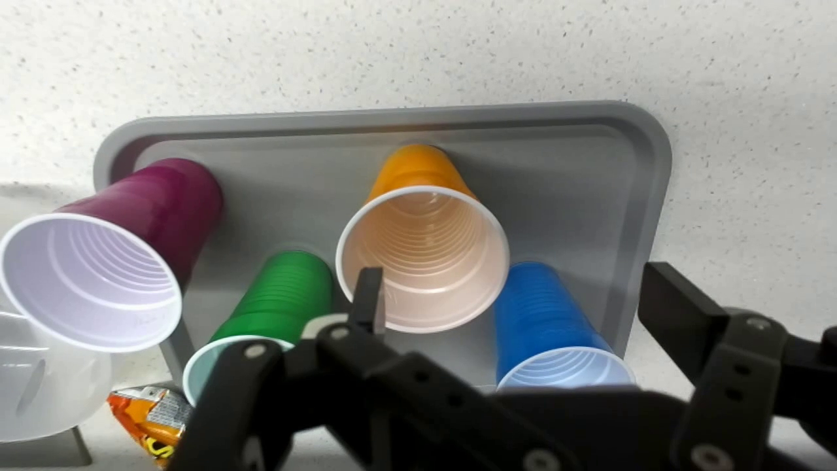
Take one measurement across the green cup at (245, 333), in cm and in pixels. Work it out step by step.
Real size ≈ 13.8 cm
Edges: (184, 390), (324, 262)
Apparent size = √((324 − 184)² + (390 − 262)²) = 190 px
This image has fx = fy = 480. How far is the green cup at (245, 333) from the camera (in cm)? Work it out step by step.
Distance from the camera = focal length × real size / apparent size = 480 × 13.8 / 190 = 34.9 cm
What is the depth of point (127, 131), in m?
0.320
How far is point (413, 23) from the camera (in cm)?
30.7
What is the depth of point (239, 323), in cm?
29.7
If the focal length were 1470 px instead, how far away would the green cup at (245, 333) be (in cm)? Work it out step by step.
Distance from the camera = focal length × real size / apparent size = 1470 × 13.8 / 190 = 106.8 cm
